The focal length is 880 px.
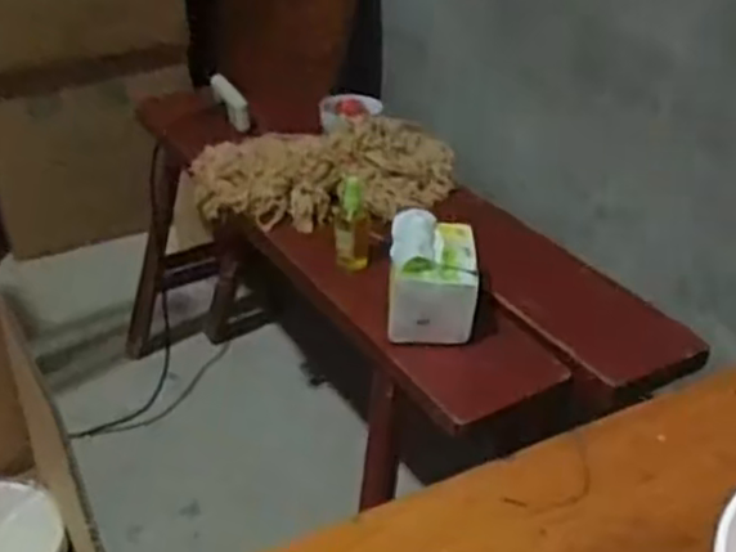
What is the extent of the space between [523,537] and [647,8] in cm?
86.8

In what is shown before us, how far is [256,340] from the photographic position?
1.715 meters

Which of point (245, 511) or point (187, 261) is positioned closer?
point (245, 511)

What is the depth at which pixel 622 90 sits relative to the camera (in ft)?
4.029

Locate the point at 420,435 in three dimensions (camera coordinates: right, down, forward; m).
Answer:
(0.055, 0.170, 0.935)

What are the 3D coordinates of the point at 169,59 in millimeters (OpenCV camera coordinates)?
(-472, -513, 2085)

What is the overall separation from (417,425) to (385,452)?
86mm

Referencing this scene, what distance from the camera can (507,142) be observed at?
1.451m

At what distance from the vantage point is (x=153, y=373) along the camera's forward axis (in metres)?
1.599

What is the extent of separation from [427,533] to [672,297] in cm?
85.4

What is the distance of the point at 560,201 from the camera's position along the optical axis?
138.0 centimetres

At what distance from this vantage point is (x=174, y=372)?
161.2 cm

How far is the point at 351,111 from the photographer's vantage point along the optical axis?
4.601 feet

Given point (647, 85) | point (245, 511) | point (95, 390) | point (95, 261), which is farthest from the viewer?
point (95, 261)

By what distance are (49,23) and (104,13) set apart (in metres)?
0.129

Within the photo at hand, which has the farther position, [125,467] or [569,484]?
[125,467]

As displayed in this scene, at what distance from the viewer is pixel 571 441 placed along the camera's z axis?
56.6 centimetres

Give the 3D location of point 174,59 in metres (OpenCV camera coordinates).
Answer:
(-0.461, -0.515, 2.091)

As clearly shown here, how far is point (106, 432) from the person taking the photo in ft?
4.927

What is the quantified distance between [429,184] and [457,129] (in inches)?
12.45

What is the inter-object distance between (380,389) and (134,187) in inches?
51.29

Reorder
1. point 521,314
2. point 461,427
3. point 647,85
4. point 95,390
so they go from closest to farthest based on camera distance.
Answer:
point 461,427
point 521,314
point 647,85
point 95,390

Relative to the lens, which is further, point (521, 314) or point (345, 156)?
point (345, 156)
